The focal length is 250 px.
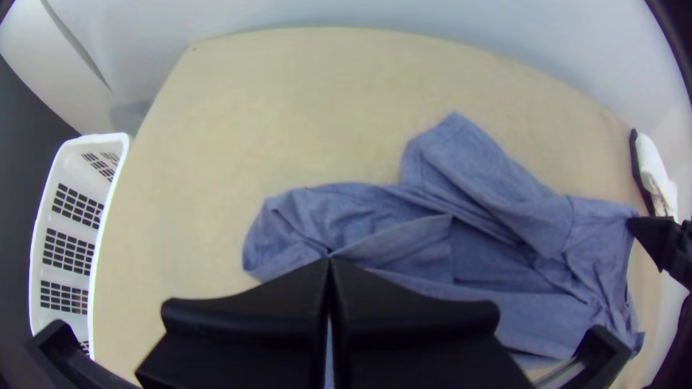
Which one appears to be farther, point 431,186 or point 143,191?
point 143,191

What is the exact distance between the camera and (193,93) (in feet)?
1.04

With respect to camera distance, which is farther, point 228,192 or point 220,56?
point 220,56

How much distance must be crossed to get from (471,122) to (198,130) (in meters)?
0.35

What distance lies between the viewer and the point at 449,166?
0.23 meters

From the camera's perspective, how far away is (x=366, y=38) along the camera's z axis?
0.33 metres

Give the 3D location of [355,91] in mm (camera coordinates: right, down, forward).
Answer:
(33, -133, 286)

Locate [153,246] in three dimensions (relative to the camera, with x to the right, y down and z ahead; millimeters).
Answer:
(-208, 56, 238)

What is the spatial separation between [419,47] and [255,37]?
0.900 ft

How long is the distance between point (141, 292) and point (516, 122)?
531 millimetres

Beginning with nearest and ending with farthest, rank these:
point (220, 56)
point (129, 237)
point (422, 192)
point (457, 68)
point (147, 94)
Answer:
point (422, 192) → point (129, 237) → point (457, 68) → point (220, 56) → point (147, 94)

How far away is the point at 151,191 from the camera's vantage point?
264mm

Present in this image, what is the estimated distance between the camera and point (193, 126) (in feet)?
0.96

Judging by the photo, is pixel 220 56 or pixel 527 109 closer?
pixel 527 109

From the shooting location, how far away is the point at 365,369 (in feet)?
0.11

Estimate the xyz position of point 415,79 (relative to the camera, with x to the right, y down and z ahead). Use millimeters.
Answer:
(116, -159, 289)

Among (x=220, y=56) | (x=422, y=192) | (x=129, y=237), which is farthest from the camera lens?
(x=220, y=56)

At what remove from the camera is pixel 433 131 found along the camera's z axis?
0.26 metres

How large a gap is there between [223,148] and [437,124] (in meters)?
0.25

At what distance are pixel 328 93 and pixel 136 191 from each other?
0.29 meters

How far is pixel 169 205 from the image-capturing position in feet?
0.83

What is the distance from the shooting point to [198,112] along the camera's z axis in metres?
0.30

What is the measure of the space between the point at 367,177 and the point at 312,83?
151 mm
